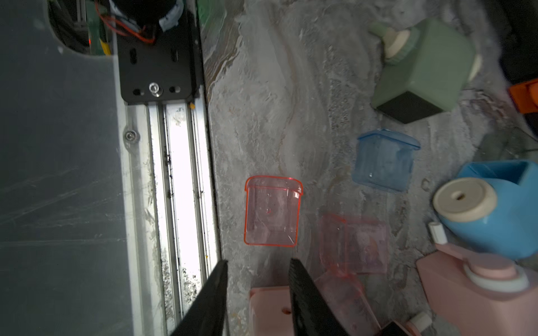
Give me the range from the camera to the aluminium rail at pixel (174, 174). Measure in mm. 195 millimeters
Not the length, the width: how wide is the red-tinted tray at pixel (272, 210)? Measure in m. 0.060 meters
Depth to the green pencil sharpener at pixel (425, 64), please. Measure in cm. 17.4 centimeters
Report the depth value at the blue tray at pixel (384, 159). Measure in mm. 199 millimeters
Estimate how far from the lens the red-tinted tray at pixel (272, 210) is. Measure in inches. 8.1 inches
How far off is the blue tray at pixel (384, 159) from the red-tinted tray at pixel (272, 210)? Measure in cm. 12.9 centimeters
